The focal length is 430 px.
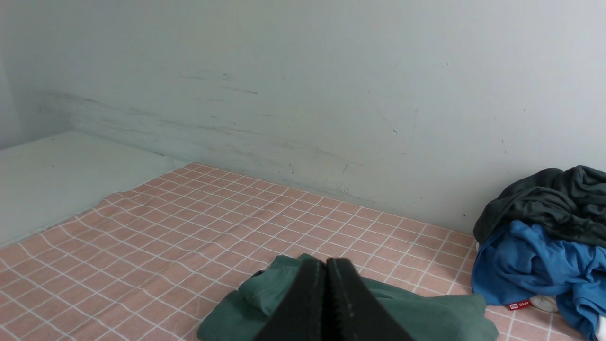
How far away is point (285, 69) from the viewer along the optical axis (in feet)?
3.12

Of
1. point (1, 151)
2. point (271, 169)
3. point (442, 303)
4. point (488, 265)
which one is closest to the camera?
point (442, 303)

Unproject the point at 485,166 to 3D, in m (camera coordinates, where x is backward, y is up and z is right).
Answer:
(-0.791, 0.021, 0.318)

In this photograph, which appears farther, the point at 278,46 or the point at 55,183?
the point at 55,183

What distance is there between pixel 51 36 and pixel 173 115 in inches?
21.64

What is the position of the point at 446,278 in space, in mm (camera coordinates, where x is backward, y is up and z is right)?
(-719, -167, 224)

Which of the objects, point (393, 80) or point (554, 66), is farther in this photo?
point (393, 80)

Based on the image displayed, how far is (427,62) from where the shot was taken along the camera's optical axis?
780 millimetres

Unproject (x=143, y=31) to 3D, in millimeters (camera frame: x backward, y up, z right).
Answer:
(-1143, 389, -447)

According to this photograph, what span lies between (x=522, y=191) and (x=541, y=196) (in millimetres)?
27

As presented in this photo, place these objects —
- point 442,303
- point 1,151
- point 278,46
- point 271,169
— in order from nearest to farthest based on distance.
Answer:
1. point 442,303
2. point 278,46
3. point 271,169
4. point 1,151

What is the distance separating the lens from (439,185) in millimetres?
853

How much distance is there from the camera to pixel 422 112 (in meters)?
0.82

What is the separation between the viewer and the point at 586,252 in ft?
1.91

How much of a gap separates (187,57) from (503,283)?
88.3 centimetres

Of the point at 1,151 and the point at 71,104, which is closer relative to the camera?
the point at 1,151

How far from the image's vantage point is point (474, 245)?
2.654 ft

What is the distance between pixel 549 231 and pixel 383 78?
400mm

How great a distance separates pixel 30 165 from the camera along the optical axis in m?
1.21

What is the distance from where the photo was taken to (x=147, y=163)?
1.23m

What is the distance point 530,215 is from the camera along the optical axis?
63.4cm

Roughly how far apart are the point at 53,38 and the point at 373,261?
1.27 meters

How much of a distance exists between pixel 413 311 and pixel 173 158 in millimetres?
905
